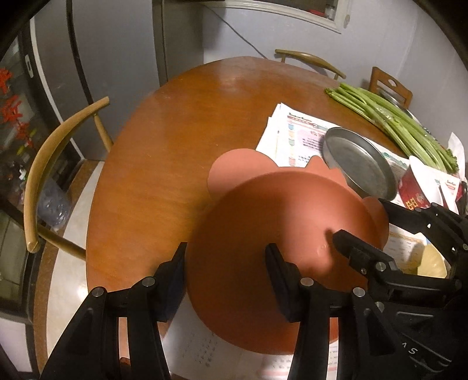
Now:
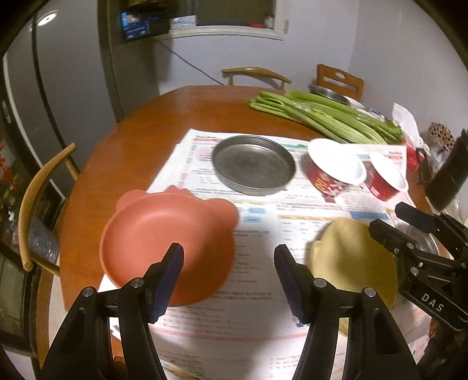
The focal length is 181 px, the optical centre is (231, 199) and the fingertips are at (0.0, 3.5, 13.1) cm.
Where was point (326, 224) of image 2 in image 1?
[414, 246]
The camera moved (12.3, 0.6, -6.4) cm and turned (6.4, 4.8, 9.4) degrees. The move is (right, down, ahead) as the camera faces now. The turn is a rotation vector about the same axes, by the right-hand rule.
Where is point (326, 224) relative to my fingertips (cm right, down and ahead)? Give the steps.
In image 1: (414, 246)
Lens distortion: too large to triangulate
Estimated depth ~ 22.9 cm
Right of the camera ~ 13.5 cm
Down from the camera ~ 3.6 cm
From the fingertips = (right, down, depth) - fingertips = (13.5, 3.6, 22.9) - (0.0, 3.5, 13.1) = (13.5, 0.1, 9.8) cm
Is that point where the fingertips would close? no
